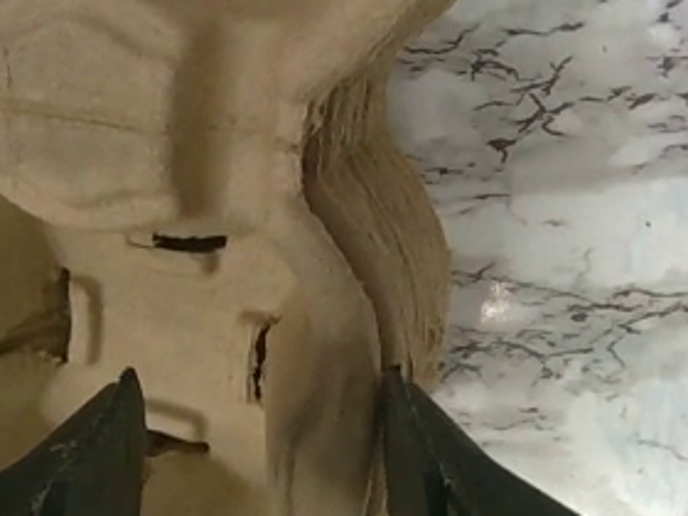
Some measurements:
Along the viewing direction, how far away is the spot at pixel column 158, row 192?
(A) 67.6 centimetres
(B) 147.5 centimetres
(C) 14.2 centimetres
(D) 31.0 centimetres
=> (C)
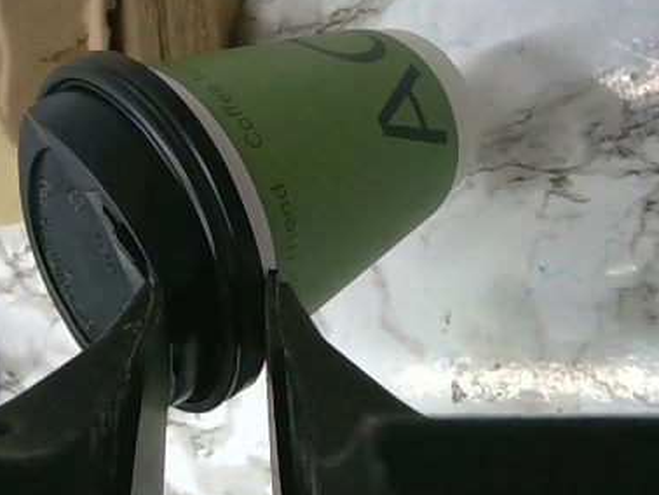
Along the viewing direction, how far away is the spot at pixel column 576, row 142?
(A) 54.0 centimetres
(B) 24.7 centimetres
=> (B)
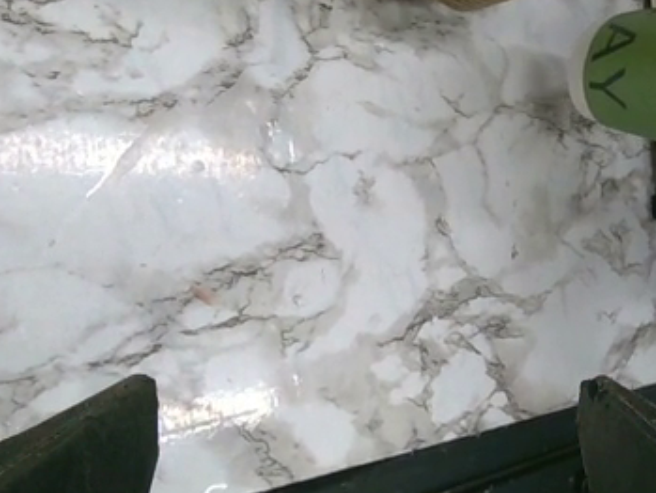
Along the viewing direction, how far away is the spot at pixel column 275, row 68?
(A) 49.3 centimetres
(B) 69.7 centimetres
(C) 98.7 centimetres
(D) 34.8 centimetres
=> (D)
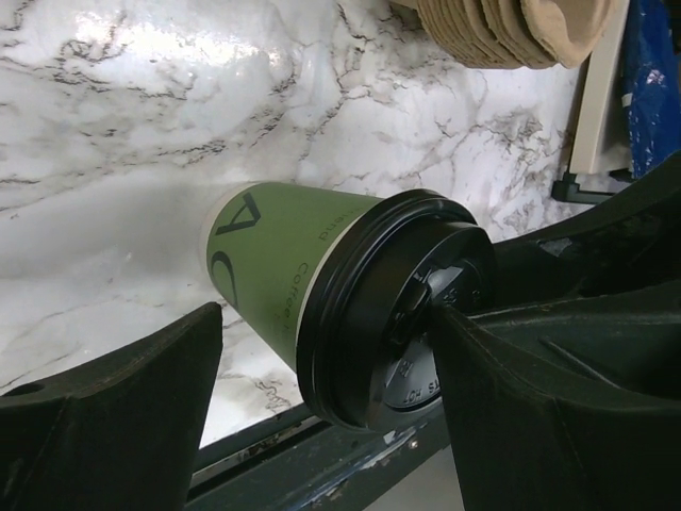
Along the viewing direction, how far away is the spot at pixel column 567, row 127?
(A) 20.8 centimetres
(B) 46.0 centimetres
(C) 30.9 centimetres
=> (B)
